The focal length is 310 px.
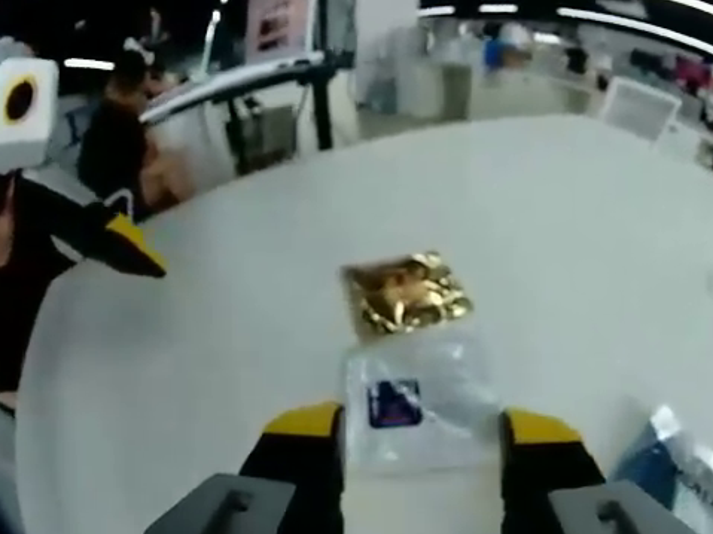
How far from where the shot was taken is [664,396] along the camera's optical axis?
9.3 centimetres

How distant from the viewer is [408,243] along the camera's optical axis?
0.745 feet

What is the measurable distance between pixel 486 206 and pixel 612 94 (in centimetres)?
132.4

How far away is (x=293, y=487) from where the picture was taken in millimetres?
60

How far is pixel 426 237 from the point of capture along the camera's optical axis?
0.230 meters

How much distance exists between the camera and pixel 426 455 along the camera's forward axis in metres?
0.109

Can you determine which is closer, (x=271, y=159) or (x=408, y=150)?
(x=408, y=150)

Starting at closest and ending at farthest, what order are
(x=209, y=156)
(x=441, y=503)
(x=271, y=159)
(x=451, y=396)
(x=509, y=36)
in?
(x=441, y=503) → (x=451, y=396) → (x=209, y=156) → (x=271, y=159) → (x=509, y=36)

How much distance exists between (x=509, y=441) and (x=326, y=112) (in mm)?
640

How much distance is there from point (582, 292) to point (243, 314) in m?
0.216

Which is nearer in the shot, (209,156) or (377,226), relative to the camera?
(377,226)

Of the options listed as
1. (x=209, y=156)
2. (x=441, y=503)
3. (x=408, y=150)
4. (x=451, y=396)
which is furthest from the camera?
(x=209, y=156)

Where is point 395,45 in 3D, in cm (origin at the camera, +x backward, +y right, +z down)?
(-295.7, 30.6, -253.0)

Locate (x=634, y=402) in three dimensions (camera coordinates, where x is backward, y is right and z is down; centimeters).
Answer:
(-9.9, 13.1, 6.9)

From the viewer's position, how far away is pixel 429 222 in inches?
9.66

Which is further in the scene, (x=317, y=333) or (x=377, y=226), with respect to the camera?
(x=377, y=226)

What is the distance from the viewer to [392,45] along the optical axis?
2.990 m

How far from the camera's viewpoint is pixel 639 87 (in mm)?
775

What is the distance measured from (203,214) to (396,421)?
29.5cm

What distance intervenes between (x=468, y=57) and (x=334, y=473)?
10.457 feet

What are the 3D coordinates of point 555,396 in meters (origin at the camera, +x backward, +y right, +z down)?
(-0.116, 0.089, 0.062)

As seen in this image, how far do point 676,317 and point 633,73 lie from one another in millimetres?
4481

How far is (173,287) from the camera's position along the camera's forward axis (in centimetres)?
22.2
